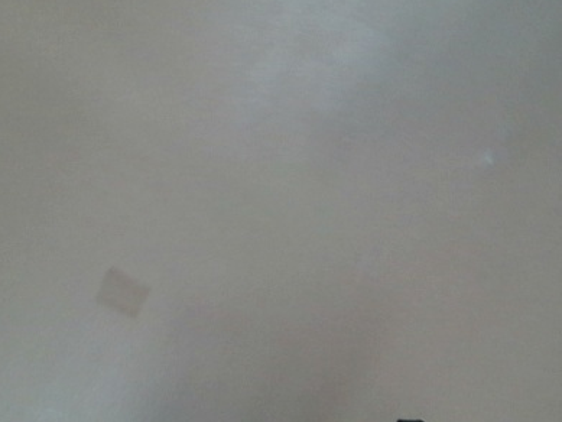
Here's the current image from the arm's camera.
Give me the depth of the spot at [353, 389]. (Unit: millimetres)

358

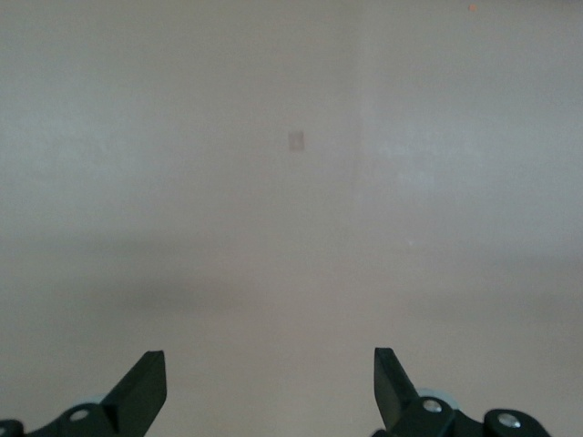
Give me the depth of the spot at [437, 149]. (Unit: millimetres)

557

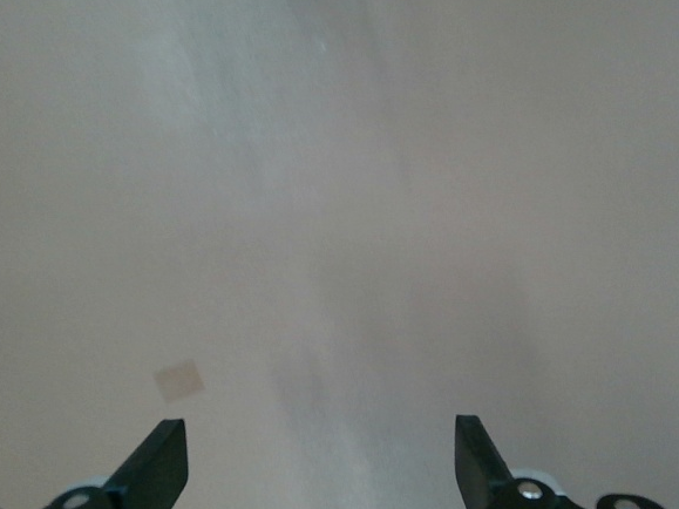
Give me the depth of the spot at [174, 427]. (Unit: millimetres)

144

